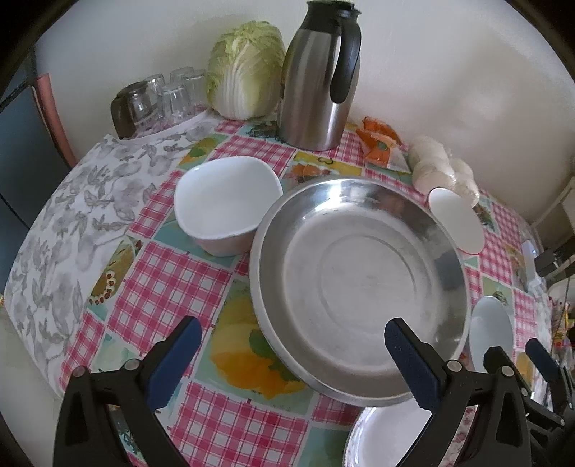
> Please report the distance between the lens and the strawberry-print bowl seen at column 456, row 219. Use a full sentence.
From the lens, the strawberry-print bowl seen at column 456, row 219 is about 272 millimetres away.
> Need the farther of the big steel plate seen at column 359, row 287 and the steel thermos seen at column 316, row 79 from the camera. Use a full sentence.
Comparing the steel thermos seen at column 316, row 79 and the big steel plate seen at column 359, row 287, the more distant object is the steel thermos.
> Roughly how far is the strawberry-print bowl seen at column 456, row 219 from the cabbage seen at column 244, row 68 in the actual scene? Use a full sentence.
The strawberry-print bowl seen at column 456, row 219 and the cabbage seen at column 244, row 68 sit about 418 millimetres from each other.
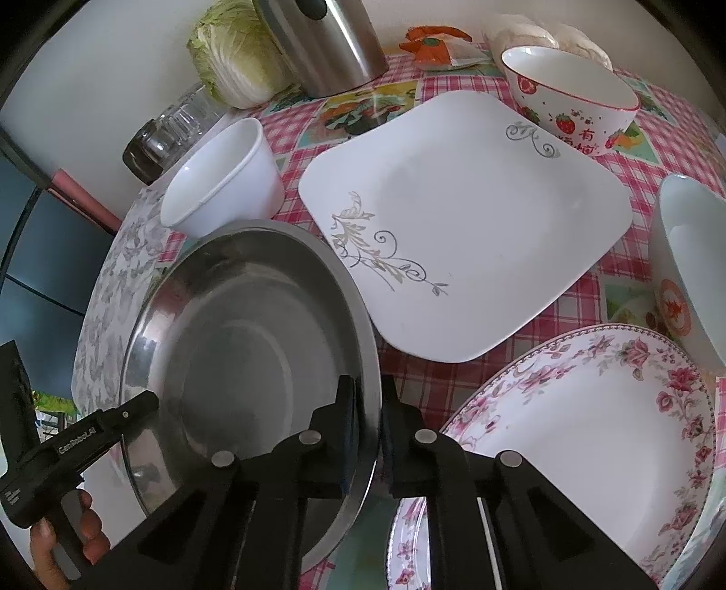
> Please report the distance between the lens and the plain white bowl seen at column 223, row 181. Use a full sentence.
From the lens, the plain white bowl seen at column 223, row 181 is about 151 millimetres away.
> Need the farther of the spot at pixel column 590, row 375 and the spot at pixel column 275, row 236 from the camera. Use a full sentence.
Comparing the spot at pixel column 275, row 236 and the spot at pixel column 590, row 375, the more distant object is the spot at pixel column 275, row 236.
> Roughly how far is the plain white bowl seen at column 223, row 181 from the square white plate seen at column 467, row 218 in the actual scene? Use a full sentence.
The plain white bowl seen at column 223, row 181 and the square white plate seen at column 467, row 218 sit about 155 millimetres from each other.
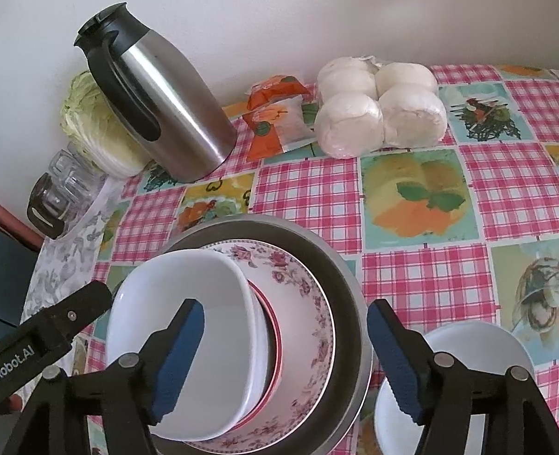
> Please report the distance between the lens and the worktop seen at column 423, row 268. Use a full sentence.
From the lens, the worktop seen at column 423, row 268 is about 228 millimetres away.
> Need the farther of the spot at pixel column 99, row 343 and the flowered plate seen at column 303, row 328 from the camera. Use a full sentence.
Comparing the flowered plate seen at column 303, row 328 and the spot at pixel column 99, row 343, the more distant object is the spot at pixel column 99, row 343.
> Roughly how far is the worktop seen at column 423, row 268 from the flowered plate seen at column 303, row 328 in the actual scene? Use a full sentence.
The worktop seen at column 423, row 268 and the flowered plate seen at column 303, row 328 sit about 119 millimetres from each other.
